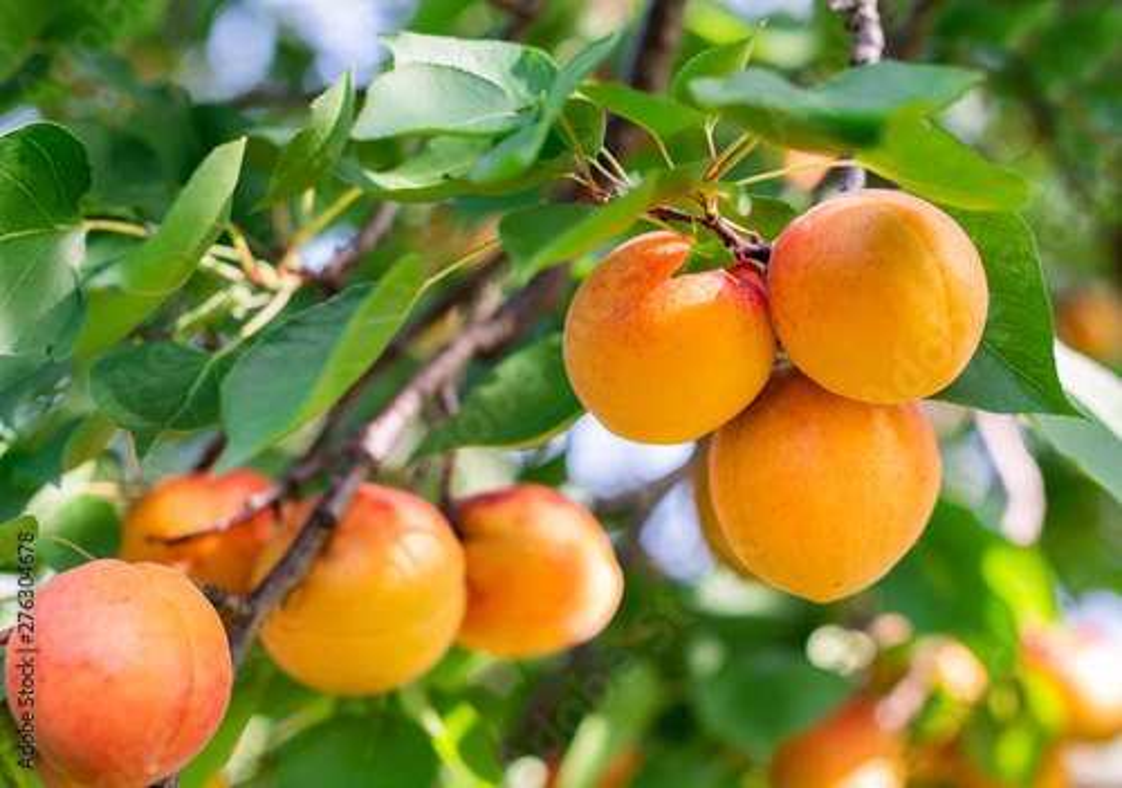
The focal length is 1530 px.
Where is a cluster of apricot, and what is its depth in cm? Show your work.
Location: (806, 414)
Edges: (568, 333), (936, 391)
Apparent size = sqrt((936 - 568)^2 + (391 - 333)^2) = 373 px
True size ≈ 7.7 cm
Distance = focal length * true size / apparent size = 1530 * 7.7 / 373 = 31.6 cm
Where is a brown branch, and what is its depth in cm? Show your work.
Location: (387, 438)
Edges: (230, 645), (553, 268)
Apparent size = sqrt((553 - 230)^2 + (645 - 268)^2) = 496 px
True size ≈ 13.5 cm
Distance = focal length * true size / apparent size = 1530 * 13.5 / 496 = 41.6 cm
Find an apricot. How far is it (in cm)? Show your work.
Location: (822, 486)
Edges: (710, 479), (936, 492)
Apparent size = sqrt((936 - 710)^2 + (492 - 479)^2) = 226 px
True size ≈ 4.8 cm
Distance = focal length * true size / apparent size = 1530 * 4.8 / 226 = 32.5 cm
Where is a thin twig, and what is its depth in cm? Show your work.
Location: (721, 232)
Edges: (651, 209), (770, 254)
Apparent size = sqrt((770 - 651)^2 + (254 - 209)^2) = 127 px
True size ≈ 2.8 cm
Distance = focal length * true size / apparent size = 1530 * 2.8 / 127 = 33.7 cm
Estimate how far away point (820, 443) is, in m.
0.32
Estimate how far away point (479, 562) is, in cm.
41.7
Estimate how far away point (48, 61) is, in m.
0.52
